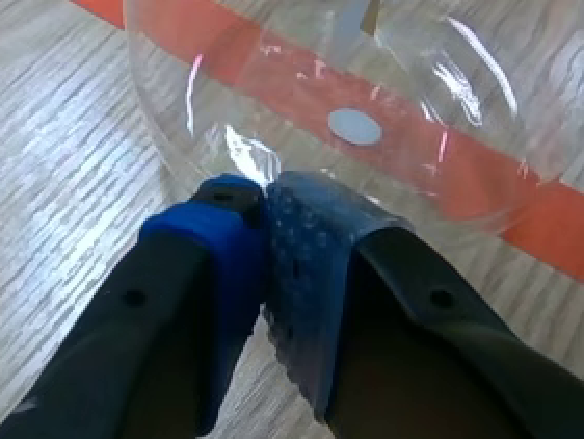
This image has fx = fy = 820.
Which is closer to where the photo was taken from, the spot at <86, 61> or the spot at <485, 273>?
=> In this photo, of the spot at <86, 61> and the spot at <485, 273>, the one closer to the camera is the spot at <485, 273>.
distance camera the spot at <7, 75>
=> The estimated depth of the spot at <7, 75> from the camera is 193mm.
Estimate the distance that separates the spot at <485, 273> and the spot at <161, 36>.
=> The actual distance between the spot at <485, 273> and the spot at <161, 36> is close to 93mm.
